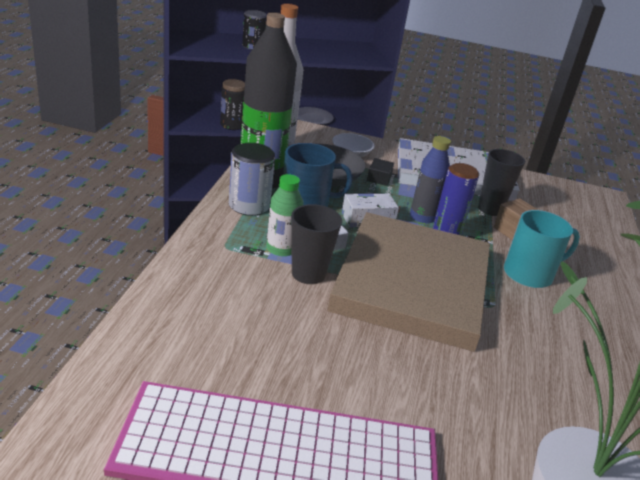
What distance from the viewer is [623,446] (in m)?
0.637

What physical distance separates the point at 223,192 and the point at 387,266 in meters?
0.364

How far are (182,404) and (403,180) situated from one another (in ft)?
2.377

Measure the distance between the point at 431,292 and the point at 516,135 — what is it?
3.123m

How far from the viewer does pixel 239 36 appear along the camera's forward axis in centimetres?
227.9

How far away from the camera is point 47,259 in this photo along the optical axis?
236.7 centimetres

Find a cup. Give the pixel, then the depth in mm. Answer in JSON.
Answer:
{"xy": [499, 179], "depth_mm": 1233}

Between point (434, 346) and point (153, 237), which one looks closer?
point (434, 346)

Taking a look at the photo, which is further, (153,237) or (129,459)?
(153,237)

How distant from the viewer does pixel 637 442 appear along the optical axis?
2.767 feet

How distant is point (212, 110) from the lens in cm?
235.7

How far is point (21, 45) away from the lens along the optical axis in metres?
4.061

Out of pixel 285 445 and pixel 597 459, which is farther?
pixel 285 445

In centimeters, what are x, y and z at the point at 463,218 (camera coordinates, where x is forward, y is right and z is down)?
(115.9, 25.0, -3.7)

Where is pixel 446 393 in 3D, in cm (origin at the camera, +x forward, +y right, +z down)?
(87.2, 16.5, 20.1)

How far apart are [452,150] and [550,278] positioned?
0.447 meters

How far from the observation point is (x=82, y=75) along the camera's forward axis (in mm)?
3073

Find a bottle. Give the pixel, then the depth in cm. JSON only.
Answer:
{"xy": [431, 181], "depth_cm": 118.0}

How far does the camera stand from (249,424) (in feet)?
2.514
